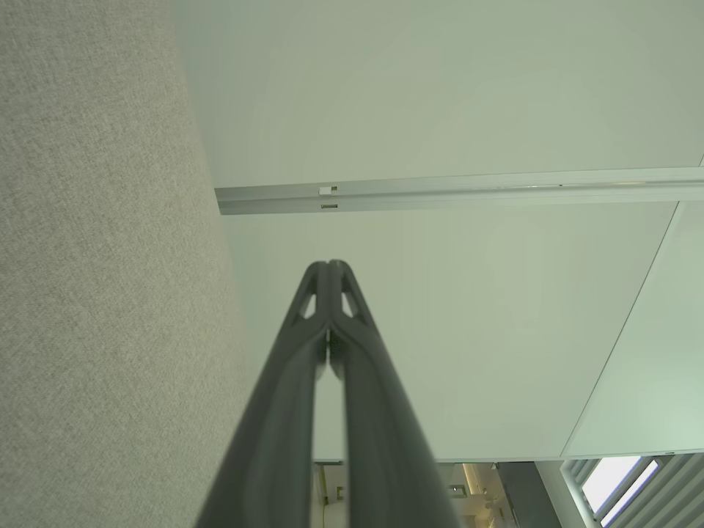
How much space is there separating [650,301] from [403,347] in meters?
0.62

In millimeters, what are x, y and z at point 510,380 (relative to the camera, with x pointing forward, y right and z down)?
(1057, 450, 329)

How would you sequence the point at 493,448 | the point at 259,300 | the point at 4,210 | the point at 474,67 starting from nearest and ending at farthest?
1. the point at 4,210
2. the point at 474,67
3. the point at 259,300
4. the point at 493,448

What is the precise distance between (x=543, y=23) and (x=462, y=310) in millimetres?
617

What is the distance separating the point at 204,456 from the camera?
334 mm

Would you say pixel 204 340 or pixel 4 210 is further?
pixel 204 340

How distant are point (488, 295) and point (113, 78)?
0.87 meters

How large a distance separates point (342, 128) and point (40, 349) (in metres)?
0.63

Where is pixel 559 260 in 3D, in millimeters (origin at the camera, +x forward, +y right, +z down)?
(860, 480, -10)

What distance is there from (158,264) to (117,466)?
13.9cm

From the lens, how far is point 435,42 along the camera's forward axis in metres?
0.63

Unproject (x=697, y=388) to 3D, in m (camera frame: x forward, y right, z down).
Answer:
(1.097, 1.016, 0.366)

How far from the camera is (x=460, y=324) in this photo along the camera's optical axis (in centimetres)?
94.2

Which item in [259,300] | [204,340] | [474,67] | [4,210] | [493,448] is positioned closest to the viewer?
[4,210]

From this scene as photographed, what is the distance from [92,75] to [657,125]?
0.93 metres

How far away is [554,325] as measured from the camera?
3.158 feet

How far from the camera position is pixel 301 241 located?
2.698 feet

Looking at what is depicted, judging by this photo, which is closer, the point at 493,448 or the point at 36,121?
the point at 36,121

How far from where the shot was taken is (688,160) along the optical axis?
29.74 inches

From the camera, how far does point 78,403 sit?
7.06 inches

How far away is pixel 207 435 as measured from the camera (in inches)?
13.44

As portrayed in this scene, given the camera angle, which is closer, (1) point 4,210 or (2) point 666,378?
(1) point 4,210

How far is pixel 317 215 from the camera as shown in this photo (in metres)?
0.79
